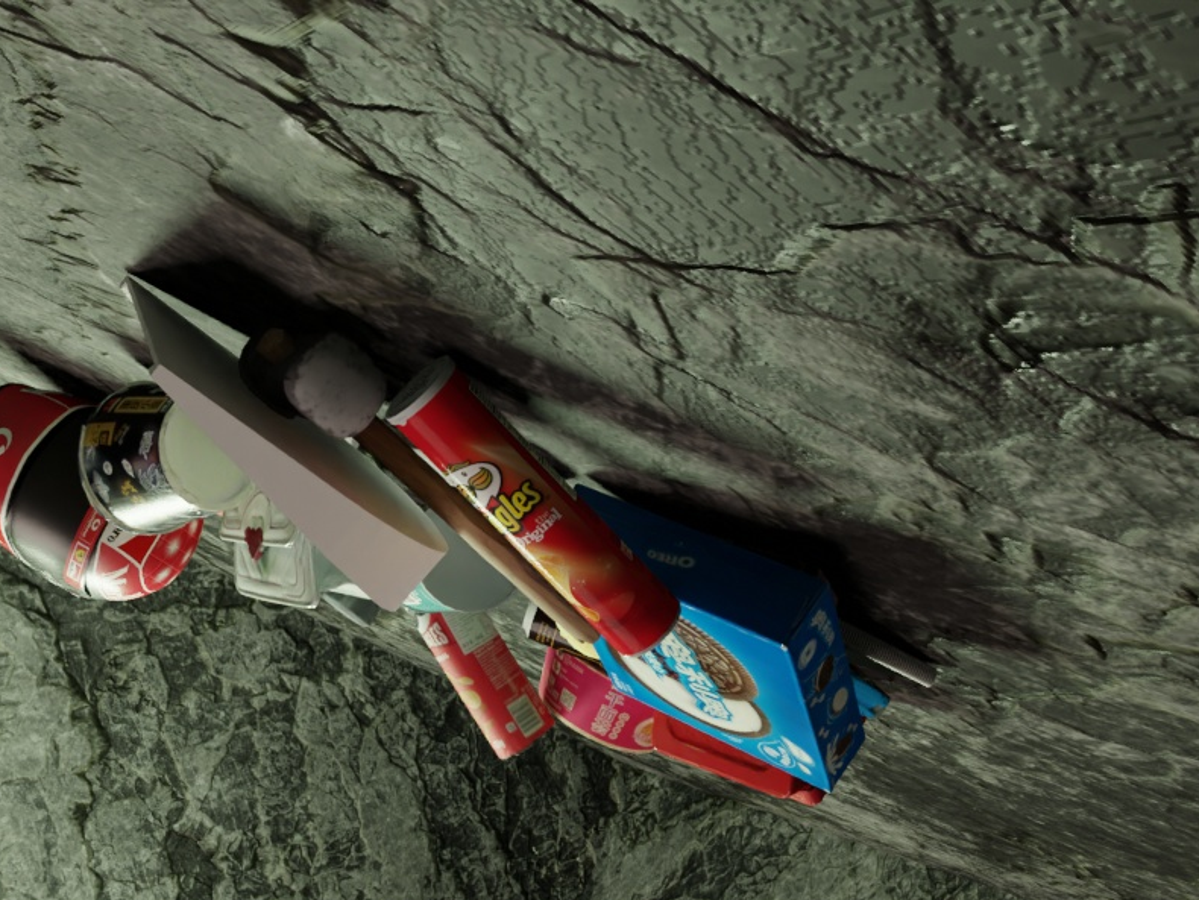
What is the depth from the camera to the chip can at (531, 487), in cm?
83.8
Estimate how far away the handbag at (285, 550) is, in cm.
123.1
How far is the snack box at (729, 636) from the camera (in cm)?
98.8
